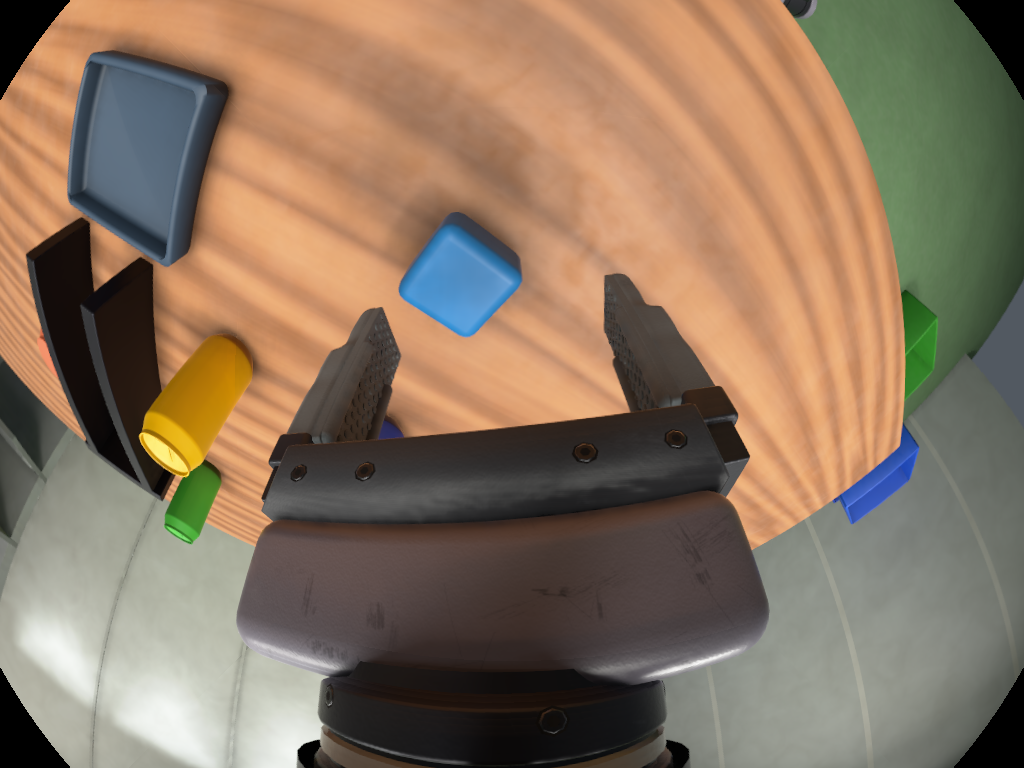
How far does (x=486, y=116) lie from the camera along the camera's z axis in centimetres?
15.4

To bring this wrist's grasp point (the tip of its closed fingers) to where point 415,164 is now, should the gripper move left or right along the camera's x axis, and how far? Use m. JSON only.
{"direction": "left", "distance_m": 0.048}

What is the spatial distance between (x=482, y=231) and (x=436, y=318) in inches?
2.22

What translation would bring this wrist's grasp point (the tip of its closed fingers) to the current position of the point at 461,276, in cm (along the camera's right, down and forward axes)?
(-1.9, -2.7, 2.8)

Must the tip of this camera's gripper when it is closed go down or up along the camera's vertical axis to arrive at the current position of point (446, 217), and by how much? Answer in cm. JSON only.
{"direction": "up", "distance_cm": 6.4}

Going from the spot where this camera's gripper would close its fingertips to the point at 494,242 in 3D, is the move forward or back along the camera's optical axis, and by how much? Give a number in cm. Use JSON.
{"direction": "forward", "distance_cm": 3.6}

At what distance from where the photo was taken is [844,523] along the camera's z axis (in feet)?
6.816

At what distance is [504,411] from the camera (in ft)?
0.999

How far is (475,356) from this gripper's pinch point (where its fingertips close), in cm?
11.6

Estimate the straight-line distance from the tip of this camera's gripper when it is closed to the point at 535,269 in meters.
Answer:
0.084

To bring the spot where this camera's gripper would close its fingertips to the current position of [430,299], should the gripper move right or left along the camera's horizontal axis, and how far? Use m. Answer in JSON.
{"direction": "left", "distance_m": 0.038}

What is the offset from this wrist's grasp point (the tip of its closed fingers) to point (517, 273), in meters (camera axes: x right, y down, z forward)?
(0.010, -0.030, 0.032)

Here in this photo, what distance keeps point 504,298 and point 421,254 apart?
0.051 m

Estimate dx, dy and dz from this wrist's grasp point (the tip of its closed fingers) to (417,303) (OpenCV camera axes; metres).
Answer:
(-0.046, -0.016, 0.039)

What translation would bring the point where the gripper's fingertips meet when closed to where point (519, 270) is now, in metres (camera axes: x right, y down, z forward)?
(0.011, -0.032, 0.035)

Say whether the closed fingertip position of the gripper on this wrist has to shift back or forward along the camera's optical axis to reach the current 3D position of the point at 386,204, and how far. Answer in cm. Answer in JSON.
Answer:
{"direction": "forward", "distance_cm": 3.4}

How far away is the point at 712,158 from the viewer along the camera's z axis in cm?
16.3

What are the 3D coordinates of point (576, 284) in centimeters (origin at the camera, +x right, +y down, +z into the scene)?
(4.3, -6.6, 22.6)

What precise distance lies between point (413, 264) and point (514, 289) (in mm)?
57

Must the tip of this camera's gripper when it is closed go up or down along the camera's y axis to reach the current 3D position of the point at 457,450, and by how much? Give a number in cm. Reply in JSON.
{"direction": "down", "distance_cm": 4.2}
